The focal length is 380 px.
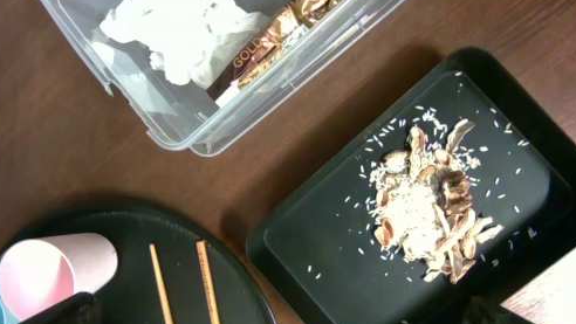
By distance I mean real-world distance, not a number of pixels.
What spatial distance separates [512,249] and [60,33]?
0.516m

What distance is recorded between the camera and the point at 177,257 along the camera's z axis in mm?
388

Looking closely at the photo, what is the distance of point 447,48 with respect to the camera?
0.361 meters

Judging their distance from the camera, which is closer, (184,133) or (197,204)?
(184,133)

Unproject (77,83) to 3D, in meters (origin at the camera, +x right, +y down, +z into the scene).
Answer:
(-0.231, -0.086, 0.413)

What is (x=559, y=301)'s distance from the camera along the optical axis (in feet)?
1.143

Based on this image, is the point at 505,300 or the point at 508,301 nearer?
the point at 505,300

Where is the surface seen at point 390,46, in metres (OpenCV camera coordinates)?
(0.098, -0.110, 0.368)

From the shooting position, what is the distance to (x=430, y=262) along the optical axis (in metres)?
0.360

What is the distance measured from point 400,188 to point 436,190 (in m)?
0.032

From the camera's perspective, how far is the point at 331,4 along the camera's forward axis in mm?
349

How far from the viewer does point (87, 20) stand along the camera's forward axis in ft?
1.094

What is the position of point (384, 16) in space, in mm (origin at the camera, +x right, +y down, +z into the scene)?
(92, -138, 368)

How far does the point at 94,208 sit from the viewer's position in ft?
1.313

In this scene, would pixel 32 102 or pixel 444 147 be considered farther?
pixel 32 102

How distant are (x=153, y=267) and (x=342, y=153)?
0.228 m

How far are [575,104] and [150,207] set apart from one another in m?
0.418

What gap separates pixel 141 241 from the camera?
1.289 ft

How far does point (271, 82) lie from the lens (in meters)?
0.341

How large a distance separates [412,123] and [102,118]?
32.2 cm

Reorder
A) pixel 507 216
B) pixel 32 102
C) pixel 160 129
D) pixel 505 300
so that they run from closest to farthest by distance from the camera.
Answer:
pixel 160 129, pixel 505 300, pixel 507 216, pixel 32 102

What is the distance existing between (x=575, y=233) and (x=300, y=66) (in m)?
0.282

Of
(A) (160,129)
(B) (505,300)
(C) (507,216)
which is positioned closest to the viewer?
(A) (160,129)
